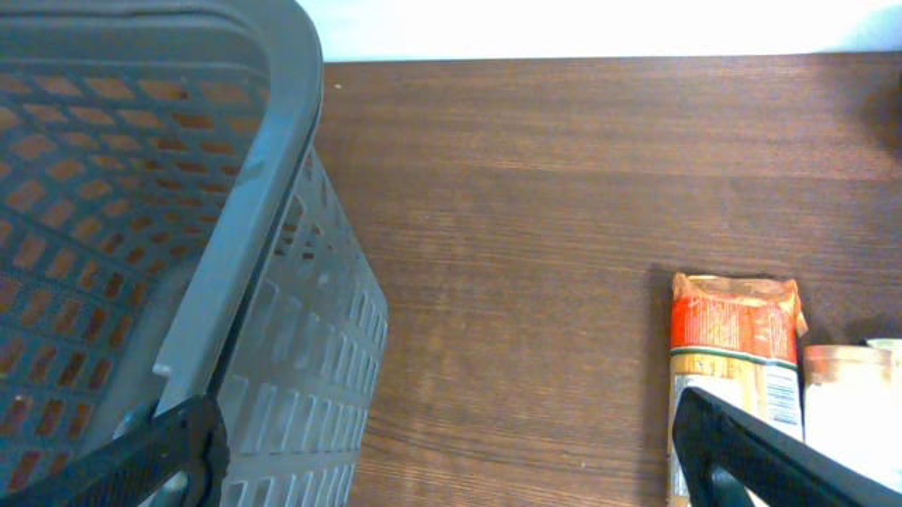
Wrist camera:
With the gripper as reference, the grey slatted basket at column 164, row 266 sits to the left.
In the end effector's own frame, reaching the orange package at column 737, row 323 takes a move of 8.3 inches right, 4.8 inches down and 8.2 inches forward.
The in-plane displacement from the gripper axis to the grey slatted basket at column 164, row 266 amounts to 10.6 inches left and 4.9 inches down.
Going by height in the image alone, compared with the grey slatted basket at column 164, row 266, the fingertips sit lower.
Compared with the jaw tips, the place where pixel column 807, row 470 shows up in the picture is lower.
